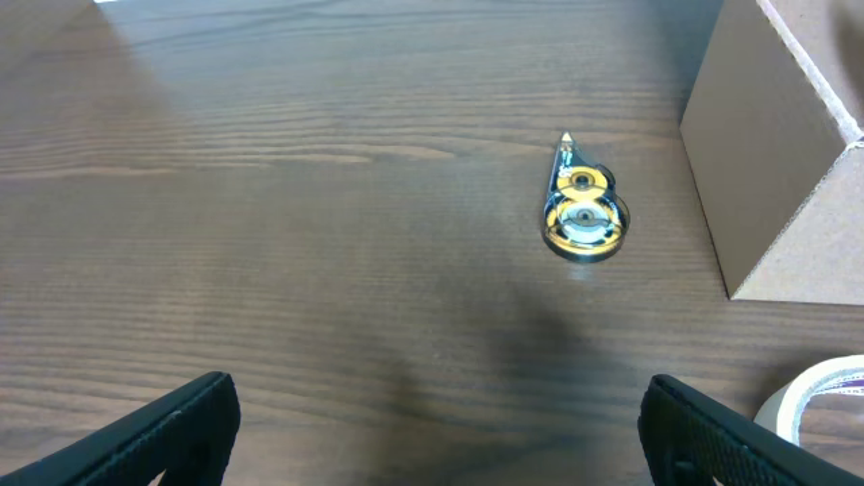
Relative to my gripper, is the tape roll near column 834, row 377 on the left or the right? right
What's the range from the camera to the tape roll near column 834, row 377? 168 millimetres
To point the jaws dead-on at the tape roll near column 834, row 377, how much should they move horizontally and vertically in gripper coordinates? right: 156 millimetres, then down: 49 millimetres
